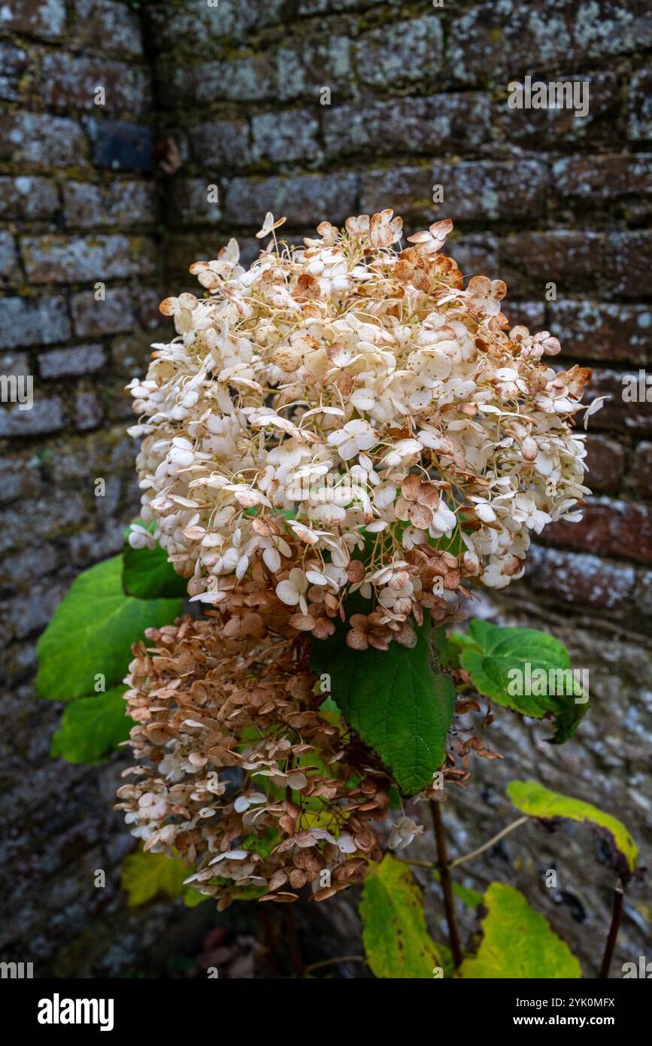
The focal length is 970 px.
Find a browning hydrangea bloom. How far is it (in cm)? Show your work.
Pixel: (352, 430)
Opposite edges: (133, 427), (581, 439)
Apparent size = √((581 − 133)² + (439 − 427)²) = 448 px
Real size ≈ 24.4 cm
Distance = focal length × real size / apparent size = 970 × 24.4 / 448 = 52.8 cm
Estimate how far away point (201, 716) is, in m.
0.550
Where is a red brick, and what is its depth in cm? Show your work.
Pixel: (579, 579)
Opposite edges: (526, 567), (632, 591)
Apparent size = √((632 − 526)² + (591 − 567)²) = 109 px
Real size ≈ 11.1 cm
Distance = focal length × real size / apparent size = 970 × 11.1 / 109 = 98.8 cm
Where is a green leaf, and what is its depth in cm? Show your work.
Pixel: (394, 700)
Opposite edges: (344, 625), (438, 767)
Apparent size = √((438 − 344)² + (767 − 625)²) = 170 px
Real size ≈ 9.5 cm
Distance = focal length × real size / apparent size = 970 × 9.5 / 170 = 54.2 cm
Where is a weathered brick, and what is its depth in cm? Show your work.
Pixel: (459, 190)
Opposite edges: (362, 192), (544, 190)
Apparent size = √((544 − 362)² + (192 − 190)²) = 182 px
Real size ≈ 17.8 cm
Distance = focal length × real size / apparent size = 970 × 17.8 / 182 = 94.9 cm
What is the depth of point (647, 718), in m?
0.962
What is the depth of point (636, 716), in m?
0.969
